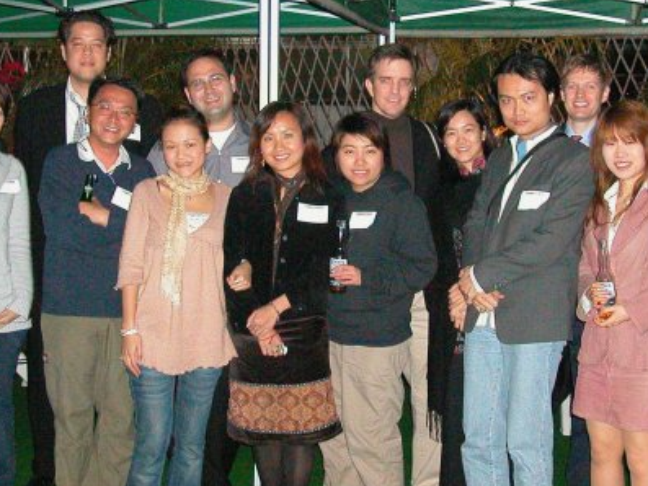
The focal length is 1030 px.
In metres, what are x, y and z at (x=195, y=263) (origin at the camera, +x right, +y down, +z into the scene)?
(-0.40, 0.06, 3.21)

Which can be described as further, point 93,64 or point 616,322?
point 93,64

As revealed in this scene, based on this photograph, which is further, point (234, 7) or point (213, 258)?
point (234, 7)

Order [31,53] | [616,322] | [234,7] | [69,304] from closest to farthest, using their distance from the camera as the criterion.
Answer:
1. [616,322]
2. [69,304]
3. [234,7]
4. [31,53]

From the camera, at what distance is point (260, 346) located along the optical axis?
10.4 feet

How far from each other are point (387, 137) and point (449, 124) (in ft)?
0.90

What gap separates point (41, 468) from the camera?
13.1ft

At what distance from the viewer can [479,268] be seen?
301 centimetres

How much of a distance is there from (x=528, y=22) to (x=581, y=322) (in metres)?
3.03

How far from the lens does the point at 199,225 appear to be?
3214 mm

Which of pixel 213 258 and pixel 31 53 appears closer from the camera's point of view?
pixel 213 258

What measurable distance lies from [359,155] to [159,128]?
1.18 m

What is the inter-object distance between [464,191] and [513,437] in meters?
0.83

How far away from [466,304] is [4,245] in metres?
1.50

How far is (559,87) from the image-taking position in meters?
3.15

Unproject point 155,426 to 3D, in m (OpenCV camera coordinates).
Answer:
(-0.53, 0.57, 3.27)

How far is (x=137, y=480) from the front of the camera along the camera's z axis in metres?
3.32

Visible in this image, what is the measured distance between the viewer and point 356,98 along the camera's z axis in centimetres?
907

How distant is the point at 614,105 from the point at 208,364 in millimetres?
1464

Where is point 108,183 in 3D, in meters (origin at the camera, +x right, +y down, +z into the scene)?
(-0.72, -0.20, 3.46)

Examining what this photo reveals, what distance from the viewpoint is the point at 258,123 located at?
318 cm

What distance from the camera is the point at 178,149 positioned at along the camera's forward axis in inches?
124

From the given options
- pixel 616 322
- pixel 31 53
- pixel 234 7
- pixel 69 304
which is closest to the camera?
pixel 616 322
